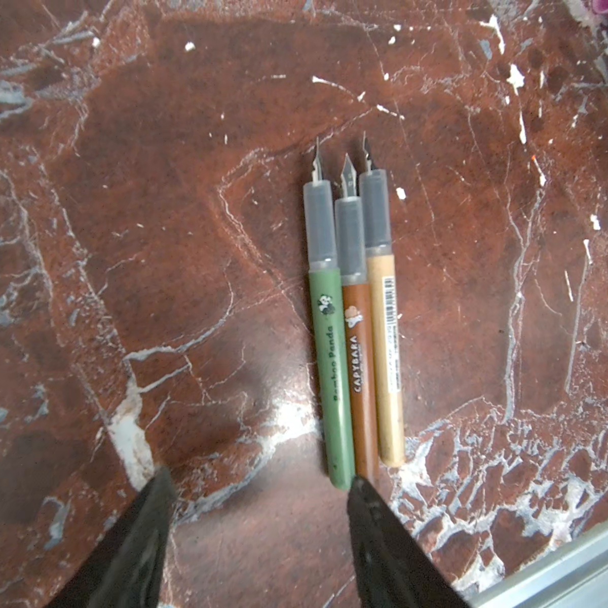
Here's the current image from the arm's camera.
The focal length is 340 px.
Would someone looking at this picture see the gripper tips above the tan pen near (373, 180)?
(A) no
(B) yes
(A) no
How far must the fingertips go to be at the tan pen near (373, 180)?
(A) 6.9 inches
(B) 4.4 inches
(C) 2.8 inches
(B) 4.4 inches
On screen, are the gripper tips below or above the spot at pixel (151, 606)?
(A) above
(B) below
(A) above
